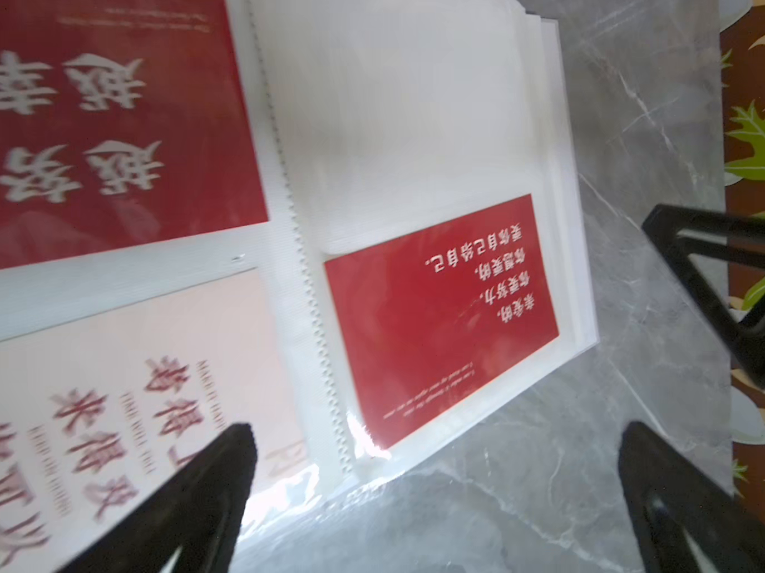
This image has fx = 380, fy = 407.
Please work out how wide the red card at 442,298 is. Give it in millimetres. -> 96 millimetres
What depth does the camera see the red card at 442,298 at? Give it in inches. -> 8.4 inches
